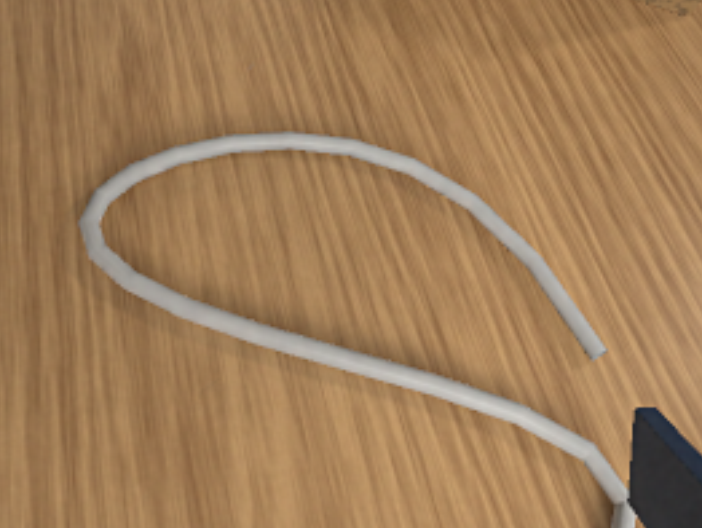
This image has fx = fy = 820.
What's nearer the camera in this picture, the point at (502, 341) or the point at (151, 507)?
the point at (151, 507)
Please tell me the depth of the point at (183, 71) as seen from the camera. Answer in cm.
approximately 17.3 cm
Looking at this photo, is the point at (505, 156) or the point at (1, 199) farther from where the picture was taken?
the point at (505, 156)
